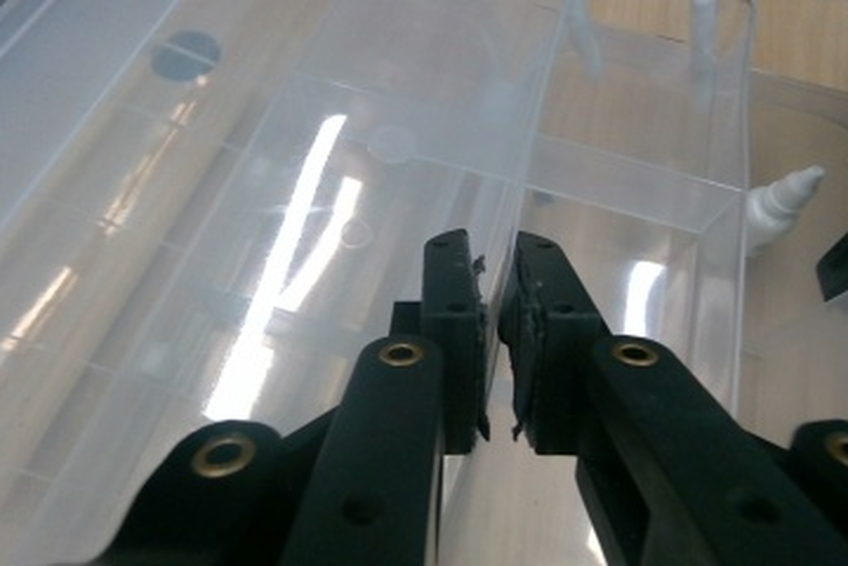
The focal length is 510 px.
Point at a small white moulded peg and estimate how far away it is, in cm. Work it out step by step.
Position in the image: (783, 187)
Edges: (767, 185), (792, 222)
Size in the image = sqrt((792 - 767)^2 + (222 - 185)^2) = 45 px
Real size: about 2.4 cm
Depth = focal length * real size / size in the image = 510 * 2.4 / 45 = 27.2 cm
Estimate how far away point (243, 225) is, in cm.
31.7
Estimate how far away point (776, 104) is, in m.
0.380
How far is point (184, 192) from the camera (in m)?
0.325
